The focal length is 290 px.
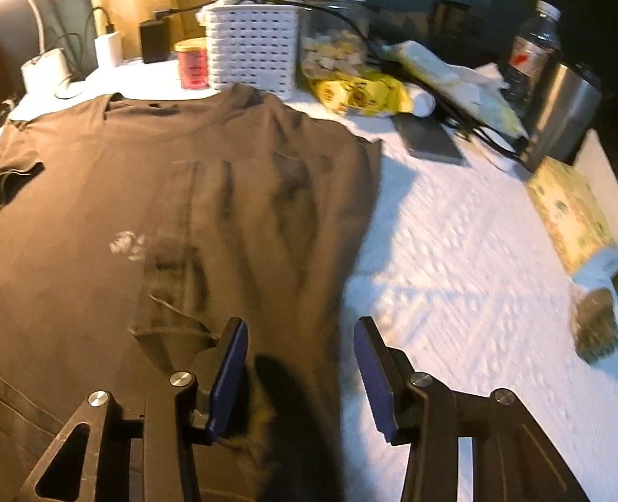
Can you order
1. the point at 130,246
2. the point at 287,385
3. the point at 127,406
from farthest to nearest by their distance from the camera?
the point at 130,246 > the point at 287,385 > the point at 127,406

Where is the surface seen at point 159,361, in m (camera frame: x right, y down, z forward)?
(-0.075, 0.056, 0.125)

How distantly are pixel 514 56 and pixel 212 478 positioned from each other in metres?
0.522

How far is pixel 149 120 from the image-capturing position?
9.85 inches

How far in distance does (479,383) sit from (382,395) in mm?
102

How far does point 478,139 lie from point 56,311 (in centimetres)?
41.1

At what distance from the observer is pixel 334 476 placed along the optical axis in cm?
10.2

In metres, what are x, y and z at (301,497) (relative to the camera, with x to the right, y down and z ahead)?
(-0.002, 0.106, 0.091)

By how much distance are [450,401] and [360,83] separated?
0.951 feet

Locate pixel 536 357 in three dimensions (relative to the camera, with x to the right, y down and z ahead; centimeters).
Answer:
(15.8, 7.4, 14.5)

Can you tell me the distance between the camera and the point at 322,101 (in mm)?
291

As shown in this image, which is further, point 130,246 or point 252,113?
point 252,113

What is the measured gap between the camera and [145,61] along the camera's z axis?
301mm

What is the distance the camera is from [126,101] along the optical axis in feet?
0.887

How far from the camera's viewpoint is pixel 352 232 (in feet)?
0.580

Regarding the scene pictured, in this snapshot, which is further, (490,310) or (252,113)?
(252,113)

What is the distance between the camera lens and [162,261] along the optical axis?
15.7 cm

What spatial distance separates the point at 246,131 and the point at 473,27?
0.550 meters

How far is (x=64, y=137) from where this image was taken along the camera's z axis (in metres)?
0.223

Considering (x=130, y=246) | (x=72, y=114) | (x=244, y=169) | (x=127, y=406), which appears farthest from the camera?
(x=72, y=114)

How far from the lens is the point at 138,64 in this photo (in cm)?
30.5

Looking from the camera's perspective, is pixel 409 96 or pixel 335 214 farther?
pixel 409 96

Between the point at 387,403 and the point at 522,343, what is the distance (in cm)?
14.6
